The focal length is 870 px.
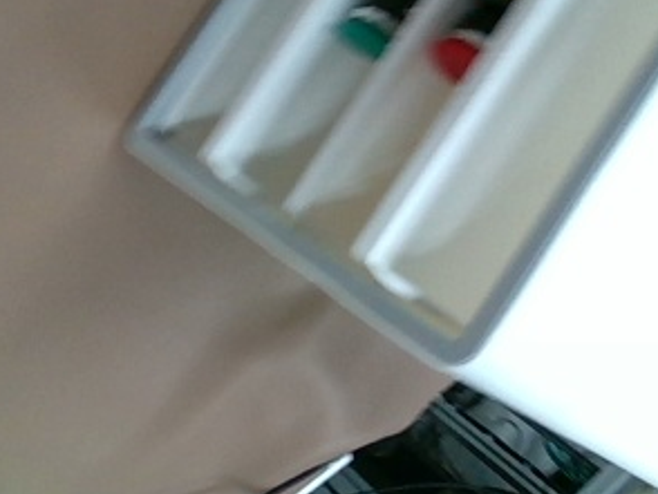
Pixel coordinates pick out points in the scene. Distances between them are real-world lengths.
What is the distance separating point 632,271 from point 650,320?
0.046 meters

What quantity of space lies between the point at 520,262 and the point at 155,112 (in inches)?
10.69

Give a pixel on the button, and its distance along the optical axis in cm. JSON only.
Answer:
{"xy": [480, 12], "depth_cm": 43.3}

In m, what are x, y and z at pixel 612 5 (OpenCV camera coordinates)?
(0.120, -0.102, 0.369)

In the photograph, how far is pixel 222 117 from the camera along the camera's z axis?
1.715 feet

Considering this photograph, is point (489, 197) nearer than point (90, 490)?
Yes

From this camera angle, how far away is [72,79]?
49.7cm

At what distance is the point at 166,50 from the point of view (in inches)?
20.73

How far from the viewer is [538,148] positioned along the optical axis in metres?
0.368

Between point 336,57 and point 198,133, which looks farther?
point 198,133

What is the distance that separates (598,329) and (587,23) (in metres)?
0.135

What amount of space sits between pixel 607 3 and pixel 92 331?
1.285ft

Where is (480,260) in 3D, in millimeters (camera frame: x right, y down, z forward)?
(63, 6, 365)

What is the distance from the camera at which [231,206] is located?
45.3 cm

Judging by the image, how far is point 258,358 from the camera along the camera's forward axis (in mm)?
709

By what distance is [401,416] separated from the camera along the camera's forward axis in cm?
88.3

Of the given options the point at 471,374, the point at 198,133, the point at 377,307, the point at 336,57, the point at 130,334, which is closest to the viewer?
the point at 471,374

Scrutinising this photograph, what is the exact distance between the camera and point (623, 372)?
42.7 centimetres
